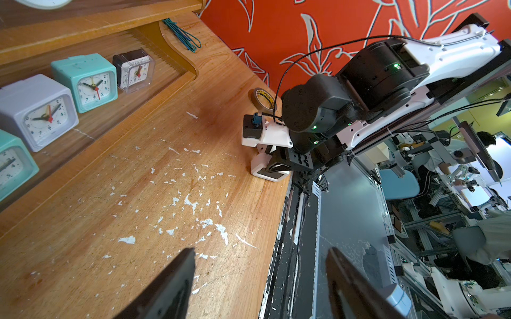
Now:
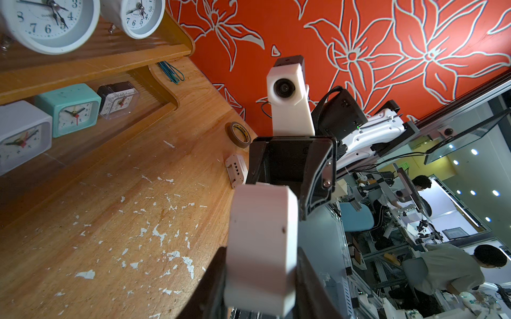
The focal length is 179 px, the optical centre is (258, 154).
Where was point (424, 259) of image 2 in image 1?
[481, 227]
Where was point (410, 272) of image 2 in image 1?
[462, 241]
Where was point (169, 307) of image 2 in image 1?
[206, 270]
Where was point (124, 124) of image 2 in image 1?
[146, 97]
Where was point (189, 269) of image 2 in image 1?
[222, 235]
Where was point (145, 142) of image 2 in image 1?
[168, 114]
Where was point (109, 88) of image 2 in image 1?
[123, 57]
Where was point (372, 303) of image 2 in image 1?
[418, 271]
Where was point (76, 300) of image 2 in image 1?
[122, 262]
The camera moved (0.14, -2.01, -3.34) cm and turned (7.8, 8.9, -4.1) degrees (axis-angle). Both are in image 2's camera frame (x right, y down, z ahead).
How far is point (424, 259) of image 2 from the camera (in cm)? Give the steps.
Same point in image 1: (481, 227)
Lens distortion: small, but non-square pixels can throw off triangulation
Depth ≈ 208.3 cm
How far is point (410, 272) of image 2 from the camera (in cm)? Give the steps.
Same point in image 1: (462, 241)
Lens distortion: small, but non-square pixels can throw off triangulation
Depth ≈ 213.4 cm
